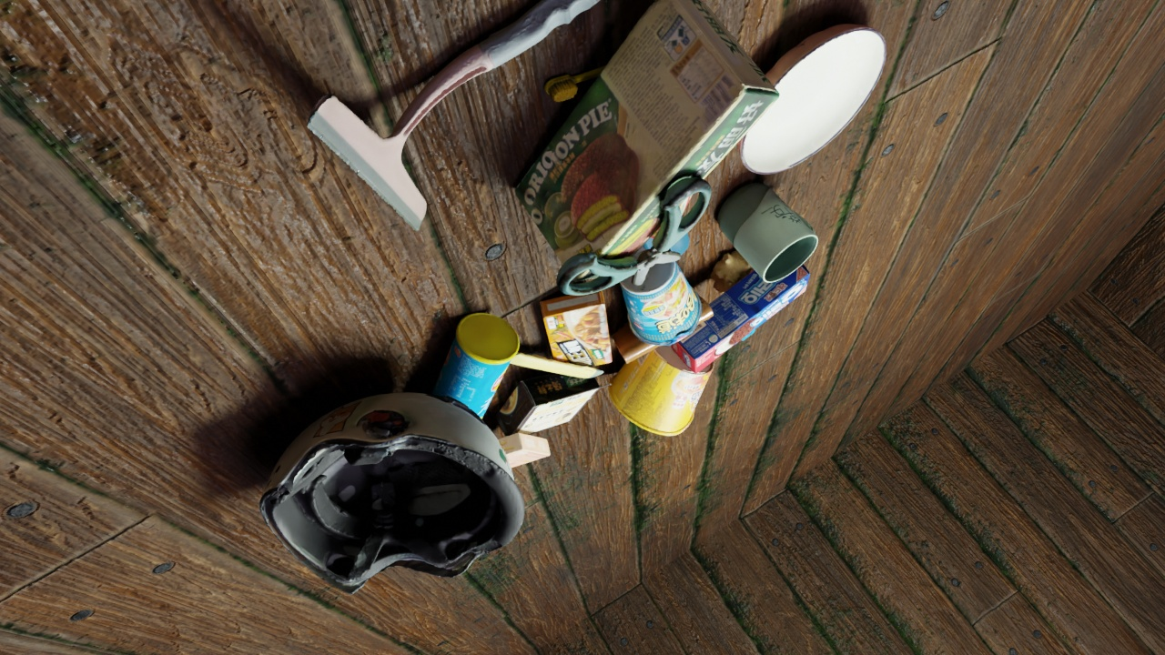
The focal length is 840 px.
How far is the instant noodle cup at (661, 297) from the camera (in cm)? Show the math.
Opposite edges: (639, 269), (676, 342)
Real size ≈ 10.2 cm
Size in pixels = sqrt((676 - 639)^2 + (342 - 269)^2) = 82 px
Distance = focal length * real size / size in pixels = 840 * 10.2 / 82 = 104.5 cm
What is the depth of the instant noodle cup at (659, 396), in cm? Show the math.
Opposite edges: (616, 374), (693, 419)
Real size ≈ 13.0 cm
Size in pixels = sqrt((693 - 616)^2 + (419 - 374)^2) = 89 px
Distance = focal length * real size / size in pixels = 840 * 13.0 / 89 = 122.7 cm
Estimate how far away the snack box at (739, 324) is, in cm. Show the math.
Opposite edges: (682, 361), (802, 265)
Real size ≈ 21.3 cm
Size in pixels = sqrt((802 - 682)^2 + (361 - 265)^2) = 154 px
Distance = focal length * real size / size in pixels = 840 * 21.3 / 154 = 116.2 cm
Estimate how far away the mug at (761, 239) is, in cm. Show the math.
Opposite edges: (732, 191), (798, 268)
Real size ≈ 12.7 cm
Size in pixels = sqrt((798 - 732)^2 + (268 - 191)^2) = 101 px
Distance = focal length * real size / size in pixels = 840 * 12.7 / 101 = 105.6 cm
